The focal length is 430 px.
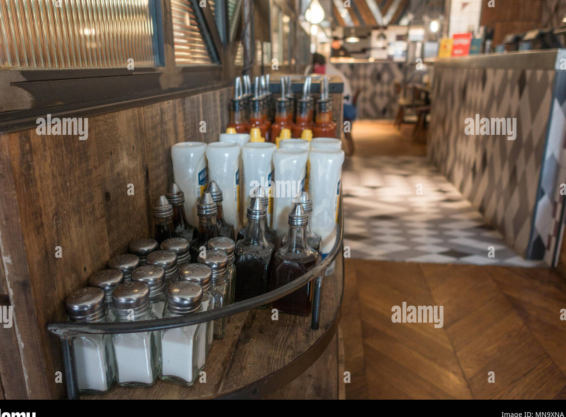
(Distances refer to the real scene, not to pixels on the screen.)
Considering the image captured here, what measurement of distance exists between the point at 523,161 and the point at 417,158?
10.7 ft

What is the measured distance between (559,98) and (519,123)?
1.57 feet

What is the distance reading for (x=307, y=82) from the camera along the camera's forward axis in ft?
5.81

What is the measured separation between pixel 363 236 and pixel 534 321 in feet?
4.44

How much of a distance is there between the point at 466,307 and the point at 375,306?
0.48m

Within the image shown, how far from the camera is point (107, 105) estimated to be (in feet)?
2.87

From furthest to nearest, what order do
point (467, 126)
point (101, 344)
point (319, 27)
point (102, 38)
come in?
1. point (319, 27)
2. point (467, 126)
3. point (102, 38)
4. point (101, 344)

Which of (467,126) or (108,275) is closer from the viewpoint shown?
(108,275)

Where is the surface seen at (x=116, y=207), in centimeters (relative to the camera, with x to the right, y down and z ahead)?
(-35, 0, 88)

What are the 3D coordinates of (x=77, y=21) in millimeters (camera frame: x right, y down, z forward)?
(-425, -385, 881)

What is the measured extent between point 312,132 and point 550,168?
6.28 feet

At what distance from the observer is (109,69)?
99cm

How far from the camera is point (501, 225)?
3340 millimetres

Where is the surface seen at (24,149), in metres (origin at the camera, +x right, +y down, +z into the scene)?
(-0.37, -0.08, 0.61)

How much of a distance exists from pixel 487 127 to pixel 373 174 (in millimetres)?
1691

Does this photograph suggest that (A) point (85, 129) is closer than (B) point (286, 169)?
Yes

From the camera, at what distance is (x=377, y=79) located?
10957 mm

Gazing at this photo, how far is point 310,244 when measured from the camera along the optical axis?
38.4 inches

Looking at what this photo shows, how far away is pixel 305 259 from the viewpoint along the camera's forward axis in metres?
0.89

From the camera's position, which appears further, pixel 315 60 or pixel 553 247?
pixel 315 60

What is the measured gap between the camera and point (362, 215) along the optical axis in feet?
12.4

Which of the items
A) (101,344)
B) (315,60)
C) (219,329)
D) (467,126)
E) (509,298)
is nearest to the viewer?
(101,344)

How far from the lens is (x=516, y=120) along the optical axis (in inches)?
124
